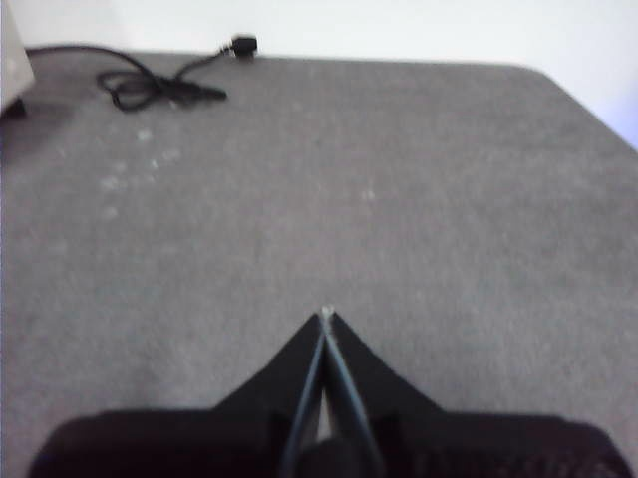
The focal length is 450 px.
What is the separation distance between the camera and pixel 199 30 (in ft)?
2.204

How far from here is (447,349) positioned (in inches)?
11.49

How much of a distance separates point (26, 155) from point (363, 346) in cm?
45.3

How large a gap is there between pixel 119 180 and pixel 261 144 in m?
0.146

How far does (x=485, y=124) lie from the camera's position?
0.554 meters

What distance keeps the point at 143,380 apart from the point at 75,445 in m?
0.227

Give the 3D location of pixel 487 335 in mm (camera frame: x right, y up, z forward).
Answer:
(108, -66, 303)

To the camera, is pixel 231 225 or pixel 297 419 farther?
pixel 231 225

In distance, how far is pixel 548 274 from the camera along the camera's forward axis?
353mm

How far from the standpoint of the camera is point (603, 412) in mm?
264

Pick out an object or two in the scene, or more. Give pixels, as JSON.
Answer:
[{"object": "cord", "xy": [150, 86]}]

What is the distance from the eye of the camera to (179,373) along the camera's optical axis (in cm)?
26.3

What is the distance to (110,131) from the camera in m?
0.479

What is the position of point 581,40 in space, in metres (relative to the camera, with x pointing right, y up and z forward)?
(0.401, 0.311, 0.710)

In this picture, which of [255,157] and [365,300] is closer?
[365,300]

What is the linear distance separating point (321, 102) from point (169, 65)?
0.773ft

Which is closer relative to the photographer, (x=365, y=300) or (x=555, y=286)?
(x=365, y=300)

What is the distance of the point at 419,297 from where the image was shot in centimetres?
32.4
